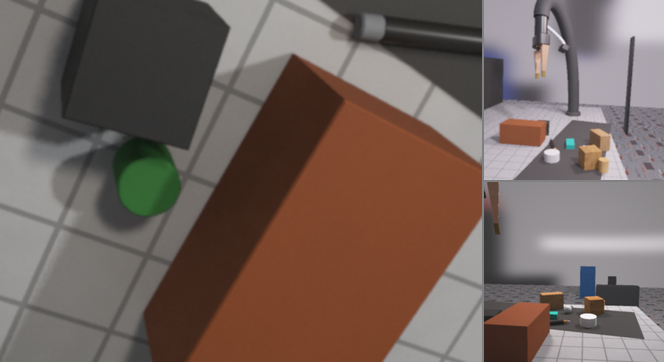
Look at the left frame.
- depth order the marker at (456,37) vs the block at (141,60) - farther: marker
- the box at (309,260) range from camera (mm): 324
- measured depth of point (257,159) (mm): 350
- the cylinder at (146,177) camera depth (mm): 342
